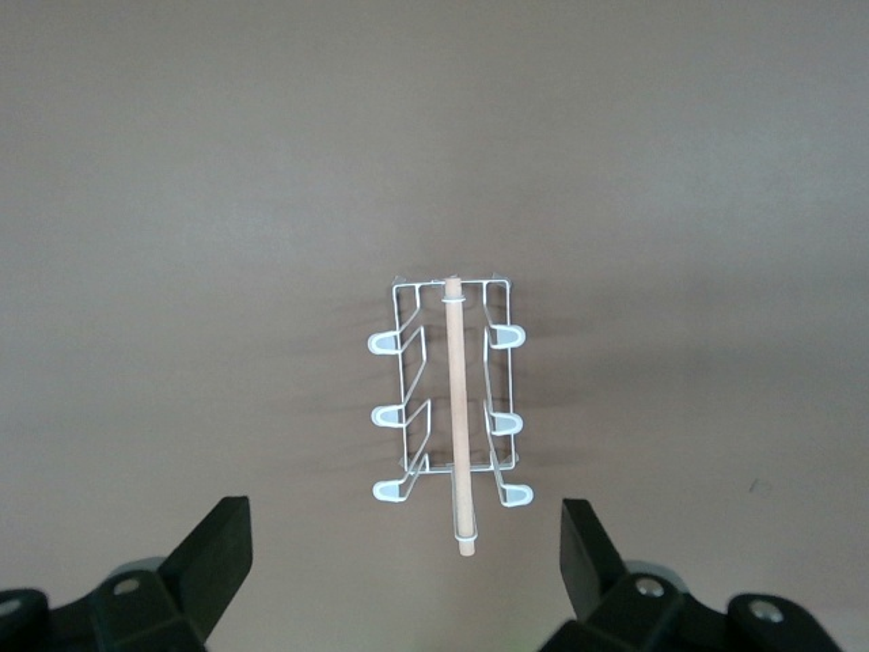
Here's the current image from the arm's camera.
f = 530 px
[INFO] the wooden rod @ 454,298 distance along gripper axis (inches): 10.9
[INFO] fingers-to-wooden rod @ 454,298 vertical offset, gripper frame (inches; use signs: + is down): -2.6
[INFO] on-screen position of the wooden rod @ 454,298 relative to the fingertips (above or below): above
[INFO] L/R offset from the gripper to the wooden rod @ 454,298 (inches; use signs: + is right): +0.9
